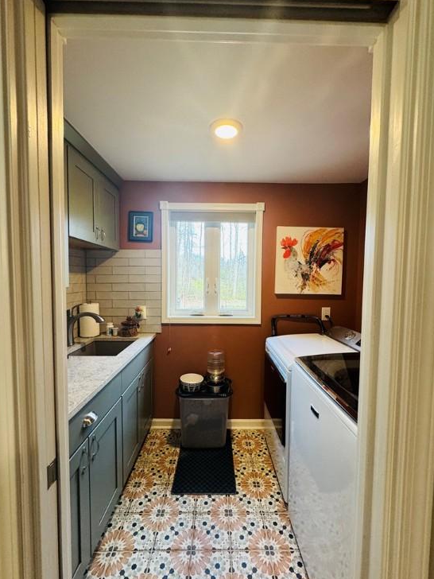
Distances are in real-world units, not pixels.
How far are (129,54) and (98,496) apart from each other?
77.5 inches

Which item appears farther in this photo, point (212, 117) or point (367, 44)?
point (212, 117)

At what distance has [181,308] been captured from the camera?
2.45m

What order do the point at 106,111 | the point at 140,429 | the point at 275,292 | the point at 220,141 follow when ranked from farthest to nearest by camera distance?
the point at 275,292 → the point at 140,429 → the point at 220,141 → the point at 106,111

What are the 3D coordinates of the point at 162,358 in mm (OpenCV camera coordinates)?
(-504, 643, 2332)

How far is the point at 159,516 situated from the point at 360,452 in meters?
1.52

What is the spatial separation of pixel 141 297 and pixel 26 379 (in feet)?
6.06

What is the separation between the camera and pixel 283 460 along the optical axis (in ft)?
5.11

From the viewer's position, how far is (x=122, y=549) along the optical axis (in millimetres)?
1322

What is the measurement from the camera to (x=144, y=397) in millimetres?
2033

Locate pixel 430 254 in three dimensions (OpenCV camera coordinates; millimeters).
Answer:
(394, -63, 457)

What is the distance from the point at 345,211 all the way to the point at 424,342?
2144mm

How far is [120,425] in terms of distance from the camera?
4.96 ft

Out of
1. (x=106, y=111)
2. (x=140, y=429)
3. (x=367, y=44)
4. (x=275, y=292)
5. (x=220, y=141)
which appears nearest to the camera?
(x=367, y=44)

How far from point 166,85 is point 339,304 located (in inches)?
83.0

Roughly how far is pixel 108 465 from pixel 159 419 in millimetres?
1046

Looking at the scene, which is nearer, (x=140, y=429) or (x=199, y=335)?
(x=140, y=429)

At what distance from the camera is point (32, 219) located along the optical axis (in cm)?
52

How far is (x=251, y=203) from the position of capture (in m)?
2.28

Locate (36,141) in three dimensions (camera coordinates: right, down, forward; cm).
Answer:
(-37, -31, 52)

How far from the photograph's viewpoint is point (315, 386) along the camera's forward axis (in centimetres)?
109

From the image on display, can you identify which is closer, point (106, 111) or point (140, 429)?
point (106, 111)

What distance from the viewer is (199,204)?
7.42 feet
